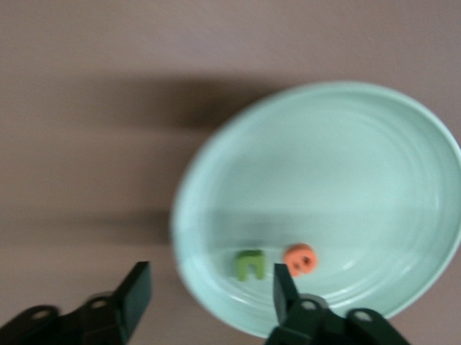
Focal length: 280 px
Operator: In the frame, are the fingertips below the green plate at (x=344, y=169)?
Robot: yes
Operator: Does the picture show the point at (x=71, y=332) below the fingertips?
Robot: yes
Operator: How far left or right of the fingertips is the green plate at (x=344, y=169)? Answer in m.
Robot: 0.091 metres to the right
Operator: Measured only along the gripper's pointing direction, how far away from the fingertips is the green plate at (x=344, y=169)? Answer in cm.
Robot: 3.9 centimetres
